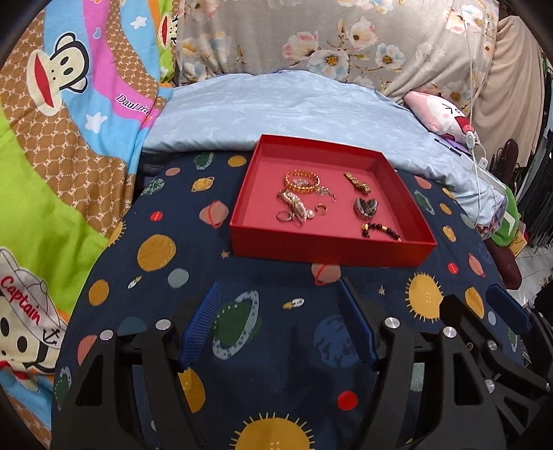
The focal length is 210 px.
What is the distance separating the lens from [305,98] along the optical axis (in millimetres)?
676

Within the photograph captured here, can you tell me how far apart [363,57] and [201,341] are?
1262mm

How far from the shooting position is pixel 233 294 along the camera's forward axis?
20.4cm

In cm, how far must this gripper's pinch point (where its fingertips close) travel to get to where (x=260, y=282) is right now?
9.2

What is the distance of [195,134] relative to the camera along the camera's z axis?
38.5 cm

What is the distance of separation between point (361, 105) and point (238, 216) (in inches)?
32.90

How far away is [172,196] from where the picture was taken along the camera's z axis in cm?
31.0

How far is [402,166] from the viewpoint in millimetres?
408

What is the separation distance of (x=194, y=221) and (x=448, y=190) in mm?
609

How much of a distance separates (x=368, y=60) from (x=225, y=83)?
0.754m

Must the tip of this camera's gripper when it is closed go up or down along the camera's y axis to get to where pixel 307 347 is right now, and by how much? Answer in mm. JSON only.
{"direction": "down", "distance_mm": 78}

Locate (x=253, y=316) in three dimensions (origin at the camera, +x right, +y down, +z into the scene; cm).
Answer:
(-2.2, 8.8, 19.0)

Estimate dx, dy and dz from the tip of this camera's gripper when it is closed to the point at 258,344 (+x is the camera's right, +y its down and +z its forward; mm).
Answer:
(-16, 74, 41)

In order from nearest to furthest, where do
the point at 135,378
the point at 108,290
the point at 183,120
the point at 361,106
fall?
the point at 135,378 < the point at 108,290 < the point at 183,120 < the point at 361,106

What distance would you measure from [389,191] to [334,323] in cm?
25.6

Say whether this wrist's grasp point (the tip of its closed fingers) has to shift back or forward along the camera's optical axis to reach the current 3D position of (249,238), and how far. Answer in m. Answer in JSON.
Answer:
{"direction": "forward", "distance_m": 0.083}

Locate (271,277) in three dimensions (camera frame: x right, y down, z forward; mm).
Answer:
(-6, 56, 222)

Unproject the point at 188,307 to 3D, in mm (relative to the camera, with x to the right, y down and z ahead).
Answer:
(-40, 37, 85)

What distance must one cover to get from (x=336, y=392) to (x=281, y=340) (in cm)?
7.4

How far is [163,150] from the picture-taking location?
0.378m

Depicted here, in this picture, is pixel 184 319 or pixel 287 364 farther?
pixel 287 364

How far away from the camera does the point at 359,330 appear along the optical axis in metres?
0.078

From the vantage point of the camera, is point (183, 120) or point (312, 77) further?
point (312, 77)

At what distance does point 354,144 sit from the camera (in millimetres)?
418

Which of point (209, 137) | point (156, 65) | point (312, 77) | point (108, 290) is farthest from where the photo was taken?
point (312, 77)

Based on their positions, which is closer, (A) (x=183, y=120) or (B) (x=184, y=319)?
(B) (x=184, y=319)

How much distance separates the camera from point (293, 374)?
0.153 m
